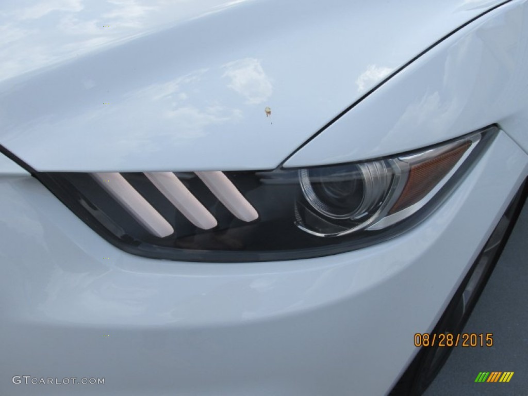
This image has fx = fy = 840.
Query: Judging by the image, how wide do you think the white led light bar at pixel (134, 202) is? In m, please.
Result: 0.02 m.
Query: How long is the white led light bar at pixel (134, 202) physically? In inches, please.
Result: 4 in.
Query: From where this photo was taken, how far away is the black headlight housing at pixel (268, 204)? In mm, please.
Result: 977 mm.
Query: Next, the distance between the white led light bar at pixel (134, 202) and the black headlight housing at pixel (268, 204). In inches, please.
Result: 6 in.
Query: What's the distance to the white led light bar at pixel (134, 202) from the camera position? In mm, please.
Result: 959 mm.
